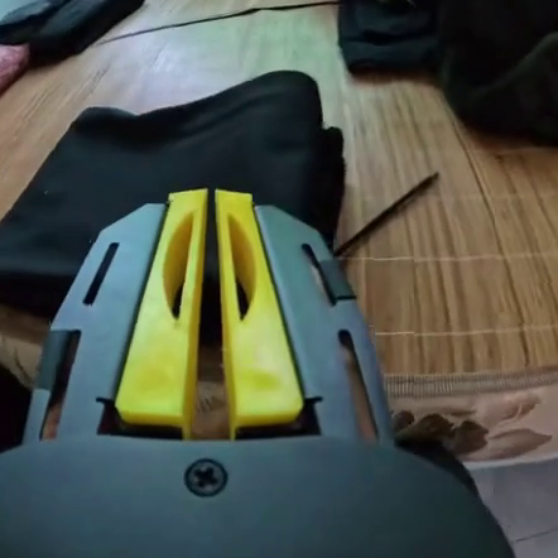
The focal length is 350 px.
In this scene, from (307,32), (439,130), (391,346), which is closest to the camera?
(391,346)

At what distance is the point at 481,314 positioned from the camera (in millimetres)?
333

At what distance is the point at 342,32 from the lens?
62.5 centimetres

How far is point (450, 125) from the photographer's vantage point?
46.6 centimetres

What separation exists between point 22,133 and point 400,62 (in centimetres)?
87.1

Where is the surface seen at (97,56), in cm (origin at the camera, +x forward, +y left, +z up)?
(81.8, 52.8, 65.8)

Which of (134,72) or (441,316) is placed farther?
(134,72)

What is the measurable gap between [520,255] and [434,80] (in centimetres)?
34.9

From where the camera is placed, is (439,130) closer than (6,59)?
Yes

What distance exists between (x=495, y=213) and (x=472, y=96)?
0.586 ft

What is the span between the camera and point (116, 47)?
0.82 metres

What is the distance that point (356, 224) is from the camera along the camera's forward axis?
410mm

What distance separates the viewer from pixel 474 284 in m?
0.35

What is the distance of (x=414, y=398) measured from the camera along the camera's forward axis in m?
0.31

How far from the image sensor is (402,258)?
37.9 cm

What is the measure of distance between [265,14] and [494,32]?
0.63 m

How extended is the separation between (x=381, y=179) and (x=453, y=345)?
22.2 centimetres

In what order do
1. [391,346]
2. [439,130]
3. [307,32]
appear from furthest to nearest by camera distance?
[307,32] → [439,130] → [391,346]

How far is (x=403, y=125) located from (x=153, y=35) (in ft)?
2.60

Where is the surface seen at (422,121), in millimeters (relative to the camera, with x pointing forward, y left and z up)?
(477, -222, 221)

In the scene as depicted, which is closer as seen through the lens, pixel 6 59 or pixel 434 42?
pixel 434 42

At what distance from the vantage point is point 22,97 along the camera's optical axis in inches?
30.74

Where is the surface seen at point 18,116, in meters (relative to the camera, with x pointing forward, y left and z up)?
(0.717, 0.705, 0.425)
